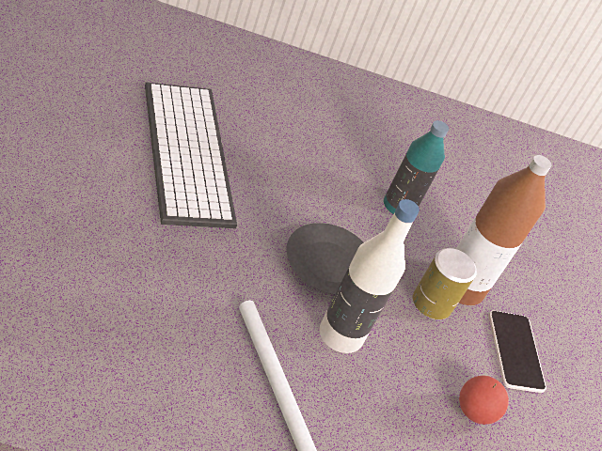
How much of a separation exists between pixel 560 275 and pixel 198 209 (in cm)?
69.8

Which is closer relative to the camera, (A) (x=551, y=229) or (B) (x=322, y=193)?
(B) (x=322, y=193)

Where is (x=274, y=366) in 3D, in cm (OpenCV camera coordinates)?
(-4.0, 21.2, 139.0)

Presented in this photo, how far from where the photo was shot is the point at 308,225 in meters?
1.633

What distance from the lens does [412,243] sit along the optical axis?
1701mm

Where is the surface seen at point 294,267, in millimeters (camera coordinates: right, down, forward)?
(-10, 70, 1557)

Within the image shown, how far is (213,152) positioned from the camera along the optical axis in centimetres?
168.8

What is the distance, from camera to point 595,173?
79.71 inches

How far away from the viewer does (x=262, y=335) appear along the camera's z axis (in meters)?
1.424

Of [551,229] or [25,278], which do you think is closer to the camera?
[25,278]

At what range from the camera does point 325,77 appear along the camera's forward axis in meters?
1.978

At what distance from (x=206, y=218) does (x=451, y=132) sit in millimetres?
653

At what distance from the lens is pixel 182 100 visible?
176.8 cm

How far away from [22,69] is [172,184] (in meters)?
0.383

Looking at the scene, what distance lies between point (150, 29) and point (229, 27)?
0.582 feet

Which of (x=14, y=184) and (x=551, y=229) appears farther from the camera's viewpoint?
(x=551, y=229)

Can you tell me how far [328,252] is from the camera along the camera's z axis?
5.309 ft

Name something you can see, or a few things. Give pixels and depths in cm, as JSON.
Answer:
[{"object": "phone", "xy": [516, 351], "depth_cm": 158.0}]
